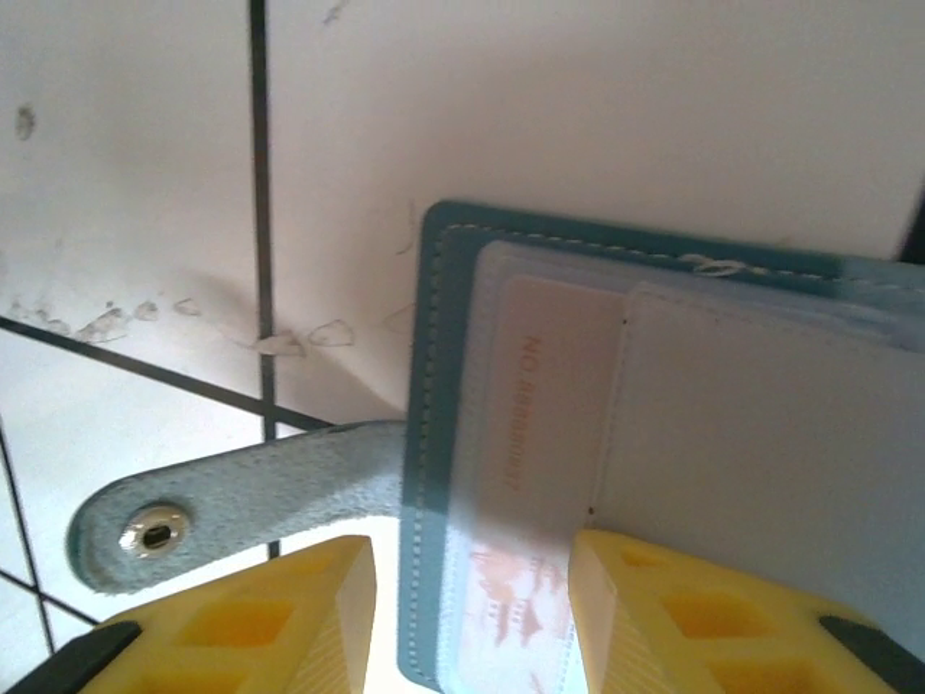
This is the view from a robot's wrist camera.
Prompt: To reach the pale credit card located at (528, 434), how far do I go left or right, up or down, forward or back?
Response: You'd move 0.009m right, 0.019m up and 0.009m forward.

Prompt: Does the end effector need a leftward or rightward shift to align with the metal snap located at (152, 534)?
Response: Going by the photo, left.

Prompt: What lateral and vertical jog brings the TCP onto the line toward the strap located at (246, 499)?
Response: The offset is 0.039m left and 0.006m up.

